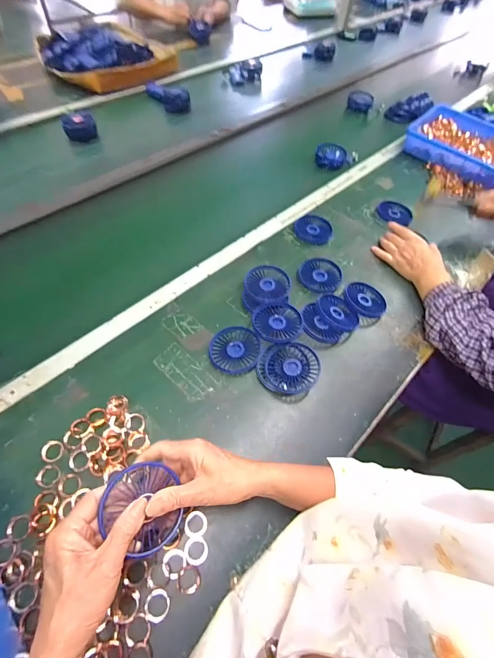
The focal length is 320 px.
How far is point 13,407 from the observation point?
0.471 metres

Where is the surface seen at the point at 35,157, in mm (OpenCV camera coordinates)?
(-562, -456, 848)

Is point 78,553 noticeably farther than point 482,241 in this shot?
No

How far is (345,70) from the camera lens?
1409 millimetres

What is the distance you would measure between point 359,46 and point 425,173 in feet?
3.475

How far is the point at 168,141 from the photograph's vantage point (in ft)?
3.234

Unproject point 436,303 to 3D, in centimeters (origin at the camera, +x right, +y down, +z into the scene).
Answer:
(33.7, -4.4, 56.6)

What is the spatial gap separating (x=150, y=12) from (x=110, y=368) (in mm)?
1584

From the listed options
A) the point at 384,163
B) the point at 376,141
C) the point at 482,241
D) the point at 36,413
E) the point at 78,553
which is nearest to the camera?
the point at 78,553

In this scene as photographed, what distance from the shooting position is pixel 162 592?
0.375 metres

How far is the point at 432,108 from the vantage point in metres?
0.990

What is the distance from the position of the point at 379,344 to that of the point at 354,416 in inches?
6.04

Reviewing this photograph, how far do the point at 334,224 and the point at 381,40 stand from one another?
1.484 metres

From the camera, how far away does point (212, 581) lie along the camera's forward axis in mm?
387

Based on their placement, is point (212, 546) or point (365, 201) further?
point (365, 201)

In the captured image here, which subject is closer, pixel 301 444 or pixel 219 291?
pixel 301 444

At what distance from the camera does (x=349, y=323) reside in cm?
58.3

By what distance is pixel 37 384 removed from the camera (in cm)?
49.6

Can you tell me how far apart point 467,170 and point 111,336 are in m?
0.980

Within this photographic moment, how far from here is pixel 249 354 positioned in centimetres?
53.8

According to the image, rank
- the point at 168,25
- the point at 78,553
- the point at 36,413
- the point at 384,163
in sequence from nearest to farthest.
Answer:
the point at 78,553
the point at 36,413
the point at 384,163
the point at 168,25

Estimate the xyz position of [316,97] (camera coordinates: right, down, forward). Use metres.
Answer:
(0.242, -0.809, 1.115)

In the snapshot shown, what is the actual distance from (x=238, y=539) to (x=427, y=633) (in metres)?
0.278
